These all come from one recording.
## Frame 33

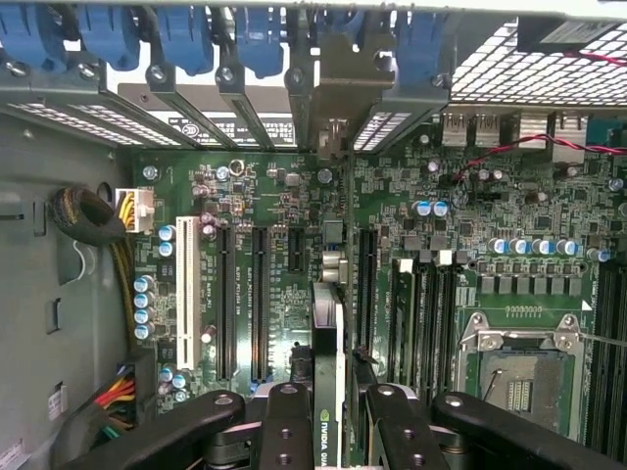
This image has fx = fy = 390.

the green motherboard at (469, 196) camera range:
22.2 cm
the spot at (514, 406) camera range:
23.2 cm
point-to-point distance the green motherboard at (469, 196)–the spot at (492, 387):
11.6 cm
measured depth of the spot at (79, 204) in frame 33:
16.3 cm
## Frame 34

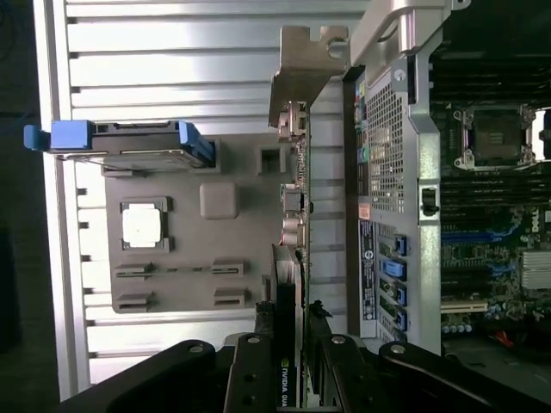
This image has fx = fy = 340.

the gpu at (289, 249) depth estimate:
15.1 cm
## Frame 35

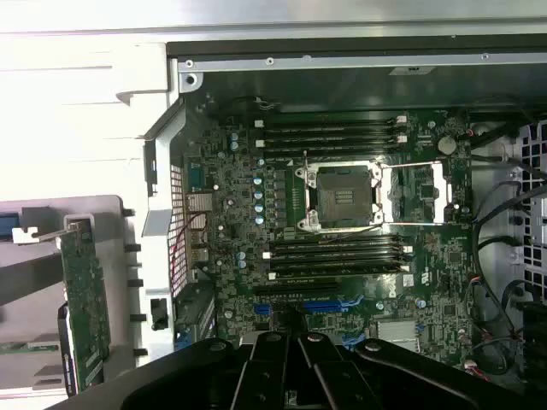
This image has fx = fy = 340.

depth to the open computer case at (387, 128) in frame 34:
30.0 cm
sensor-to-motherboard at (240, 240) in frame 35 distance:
35.8 cm
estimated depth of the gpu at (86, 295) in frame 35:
31.7 cm
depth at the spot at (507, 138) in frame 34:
39.4 cm
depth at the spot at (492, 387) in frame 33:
23.0 cm
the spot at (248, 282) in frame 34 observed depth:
40.8 cm
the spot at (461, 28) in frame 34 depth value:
31.0 cm
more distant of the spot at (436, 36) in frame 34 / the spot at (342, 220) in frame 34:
the spot at (342, 220) in frame 34
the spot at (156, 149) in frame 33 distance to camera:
21.9 cm
